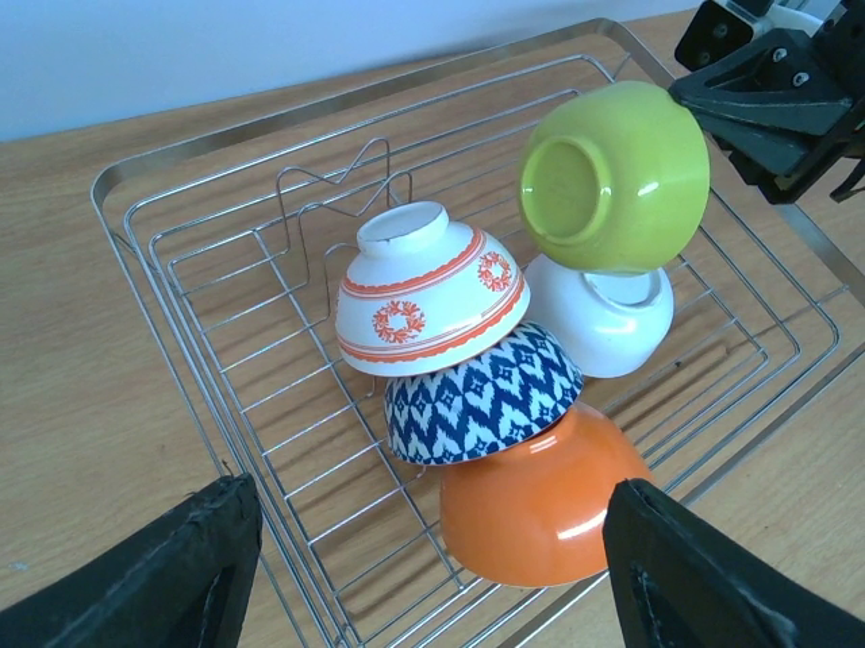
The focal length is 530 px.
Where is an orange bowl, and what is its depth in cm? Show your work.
Pixel: (523, 509)
Opposite edges: (451, 553), (642, 461)
Size in pixels = sqrt((642 - 451)^2 + (553 - 461)^2) = 212 px
Actual size ≈ 10.5 cm
Distance = focal length * actual size / size in pixels = 530 * 10.5 / 212 = 26.2 cm
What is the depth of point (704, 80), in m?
0.27
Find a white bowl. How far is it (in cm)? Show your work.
Pixel: (434, 290)
Opposite edges: (336, 321), (509, 252)
Size in pixels = sqrt((509 - 336)^2 + (321 - 252)^2) = 186 px
Actual size ≈ 9.7 cm
Distance = focal length * actual size / size in pixels = 530 * 9.7 / 186 = 27.6 cm
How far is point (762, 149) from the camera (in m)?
0.28
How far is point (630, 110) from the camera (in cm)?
25.8
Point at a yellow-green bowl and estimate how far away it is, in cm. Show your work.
Pixel: (614, 174)
Opposite edges: (614, 84), (614, 272)
Size in pixels = 272 - 84 = 188 px
Actual size ≈ 9.7 cm
Distance = focal length * actual size / size in pixels = 530 * 9.7 / 188 = 27.3 cm
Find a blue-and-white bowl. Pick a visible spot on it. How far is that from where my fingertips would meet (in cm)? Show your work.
Where the fingertips would meet: at (431, 507), depth ≈ 9.5 cm
Blue-and-white bowl: at (476, 408), depth ≈ 24.9 cm
Ahead = object depth - fingertip depth = 24.9 - 9.5 = 15.4 cm
Right of the fingertips ≈ 2.2 cm
Down from the fingertips ≈ 0.8 cm
Total distance = sqrt(ahead^2 + right^2 + down^2) = sqrt(15.4^2 + 2.2^2 + 0.8^2) = 15.6 cm
